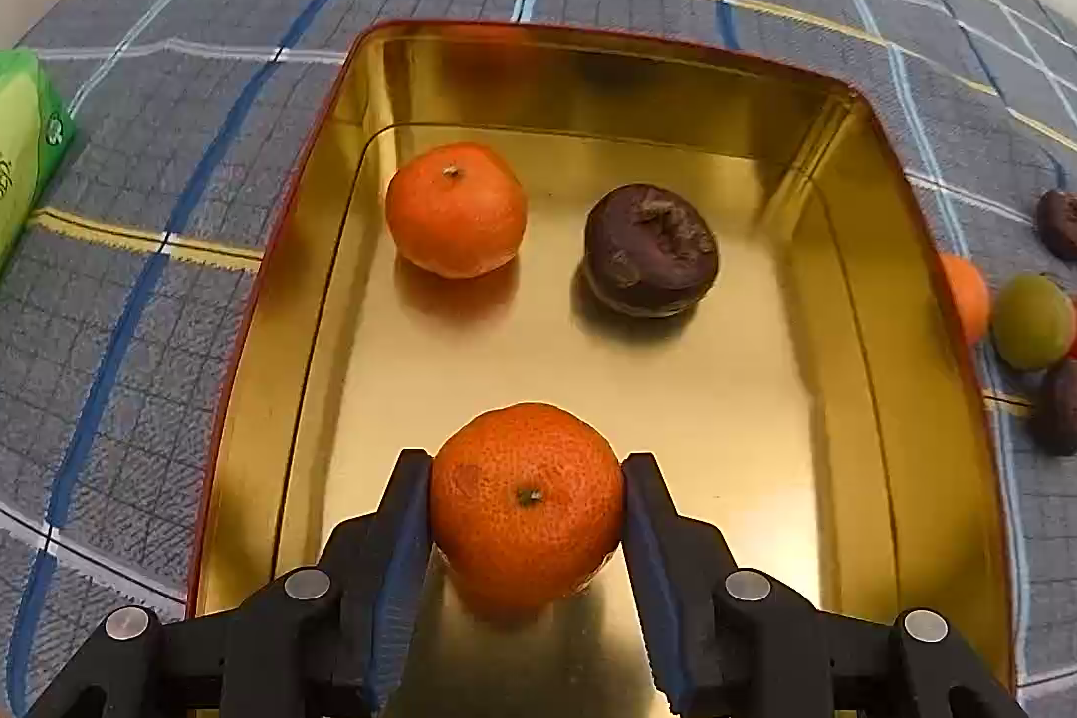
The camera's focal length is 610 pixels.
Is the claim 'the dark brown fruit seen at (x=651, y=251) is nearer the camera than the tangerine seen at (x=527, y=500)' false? yes
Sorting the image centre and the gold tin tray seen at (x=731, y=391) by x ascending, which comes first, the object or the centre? the centre
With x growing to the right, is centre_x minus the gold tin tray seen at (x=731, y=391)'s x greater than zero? no
